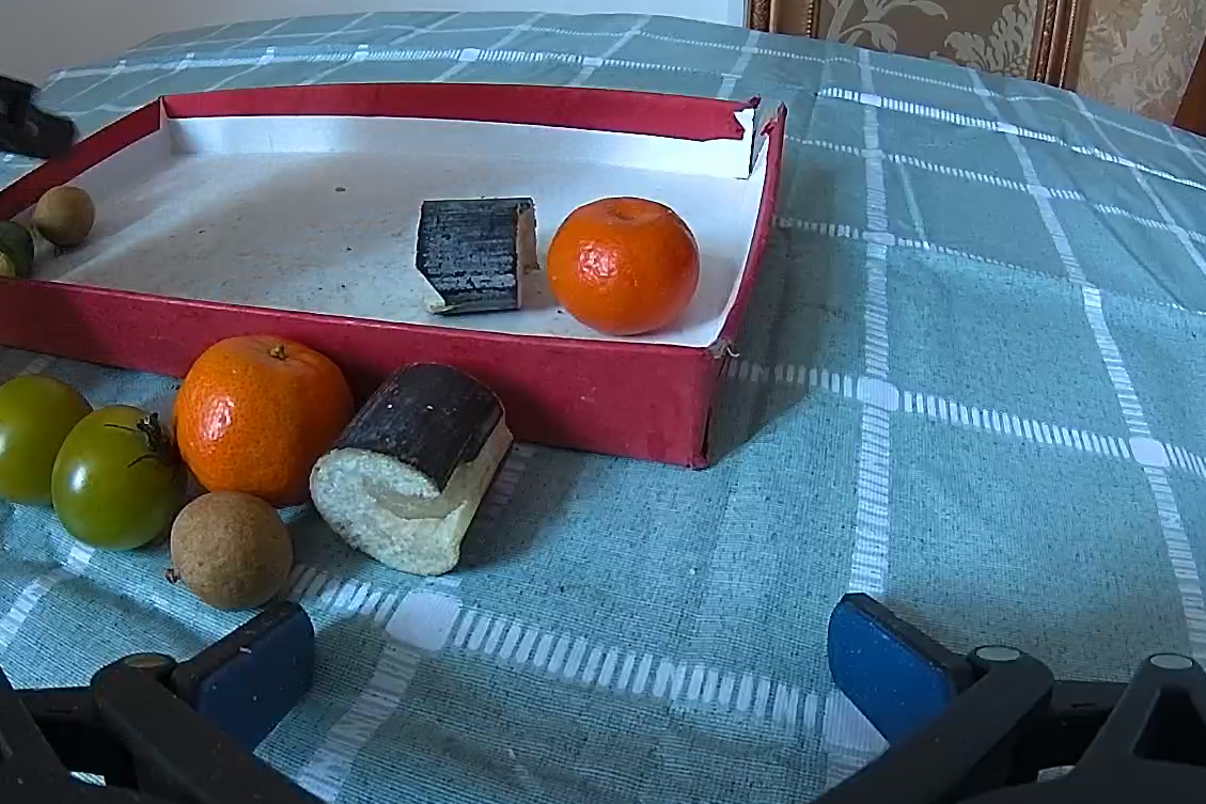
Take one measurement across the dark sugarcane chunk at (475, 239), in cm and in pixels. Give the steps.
Real size: about 3.5 cm
Edges: (474, 198), (478, 313)
Size in the image = sqrt((478 - 474)^2 + (313 - 198)^2) = 115 px
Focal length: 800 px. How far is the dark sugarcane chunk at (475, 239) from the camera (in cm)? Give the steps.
Distance = focal length * real size / size in the image = 800 * 3.5 / 115 = 24.3 cm
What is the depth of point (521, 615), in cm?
15.8
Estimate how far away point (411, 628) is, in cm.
15.6
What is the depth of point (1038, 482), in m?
0.186
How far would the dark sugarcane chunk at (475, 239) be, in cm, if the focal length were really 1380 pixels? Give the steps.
Distance = focal length * real size / size in the image = 1380 * 3.5 / 115 = 42.0 cm
